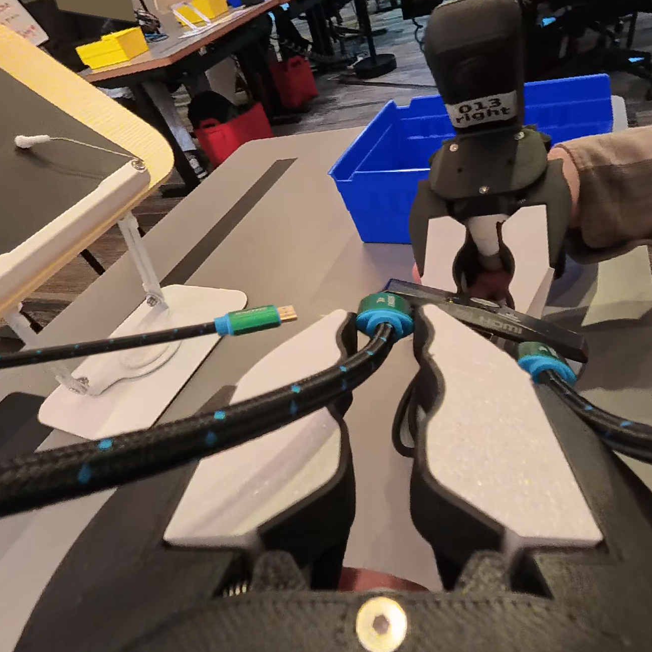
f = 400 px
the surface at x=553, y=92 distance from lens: 47.9 cm.
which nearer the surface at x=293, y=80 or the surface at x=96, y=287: The surface at x=96, y=287.
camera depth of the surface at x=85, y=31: 274.8 cm.
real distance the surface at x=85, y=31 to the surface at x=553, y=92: 316.5 cm.
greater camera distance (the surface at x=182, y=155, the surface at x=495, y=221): The surface at x=182, y=155.
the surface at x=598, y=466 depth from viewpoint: 6.5 cm.
